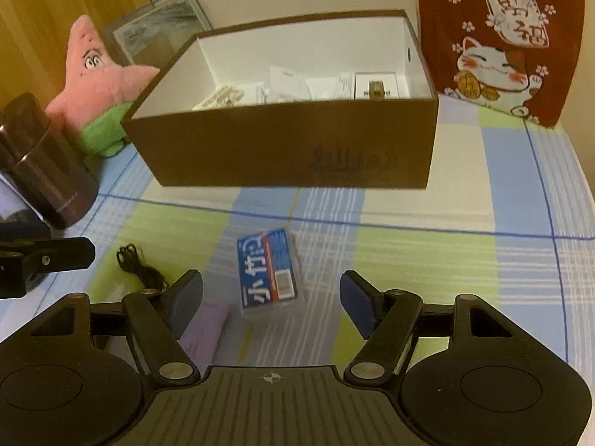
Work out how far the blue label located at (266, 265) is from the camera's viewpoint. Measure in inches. 11.2 inches.
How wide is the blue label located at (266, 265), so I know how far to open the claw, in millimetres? 48 millimetres.
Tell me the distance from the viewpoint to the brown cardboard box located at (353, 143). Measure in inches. 11.8 inches.
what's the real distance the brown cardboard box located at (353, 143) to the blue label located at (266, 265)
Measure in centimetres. 14.0 centimetres.
